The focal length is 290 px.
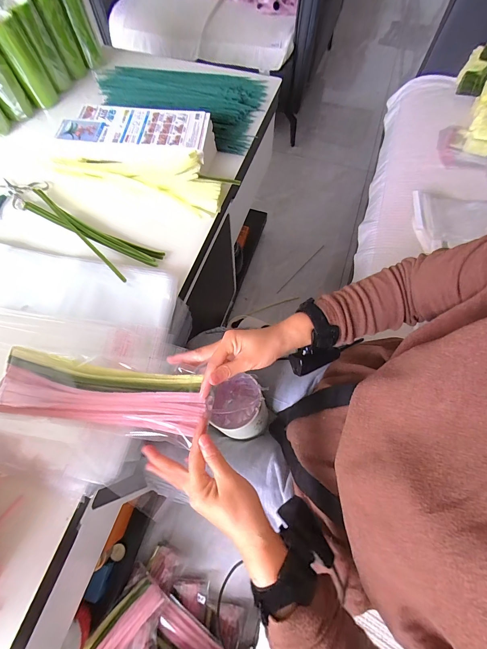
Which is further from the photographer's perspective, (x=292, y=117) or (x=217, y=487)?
(x=292, y=117)

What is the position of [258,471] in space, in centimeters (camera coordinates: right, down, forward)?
(2.5, 24.8, 48.4)

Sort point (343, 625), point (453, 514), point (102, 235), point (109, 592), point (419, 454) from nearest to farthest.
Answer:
point (453, 514), point (419, 454), point (343, 625), point (102, 235), point (109, 592)

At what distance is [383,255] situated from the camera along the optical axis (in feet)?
2.46

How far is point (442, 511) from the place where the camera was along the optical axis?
0.626 feet

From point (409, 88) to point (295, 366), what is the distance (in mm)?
1173

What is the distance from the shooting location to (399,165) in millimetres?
888

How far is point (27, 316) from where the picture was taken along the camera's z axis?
45.7 centimetres

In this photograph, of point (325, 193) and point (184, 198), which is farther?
point (325, 193)

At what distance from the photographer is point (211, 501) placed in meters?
0.28

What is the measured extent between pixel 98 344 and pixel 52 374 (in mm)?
73

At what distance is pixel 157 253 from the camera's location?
505 mm

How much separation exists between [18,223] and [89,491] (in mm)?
503

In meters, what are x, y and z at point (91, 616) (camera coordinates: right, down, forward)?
(-0.346, 0.663, 0.653)

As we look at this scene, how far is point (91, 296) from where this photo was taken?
0.47 metres

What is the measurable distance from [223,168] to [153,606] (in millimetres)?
1026

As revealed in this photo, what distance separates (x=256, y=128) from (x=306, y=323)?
53.3cm

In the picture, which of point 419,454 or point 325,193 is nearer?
point 419,454

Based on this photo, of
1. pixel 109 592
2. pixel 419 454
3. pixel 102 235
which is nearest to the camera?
pixel 419 454

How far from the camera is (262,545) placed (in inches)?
10.81

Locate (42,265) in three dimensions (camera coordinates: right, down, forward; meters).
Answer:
(-0.345, -0.101, 0.494)

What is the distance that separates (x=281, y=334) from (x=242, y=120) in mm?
564

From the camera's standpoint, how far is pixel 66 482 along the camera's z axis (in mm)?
360
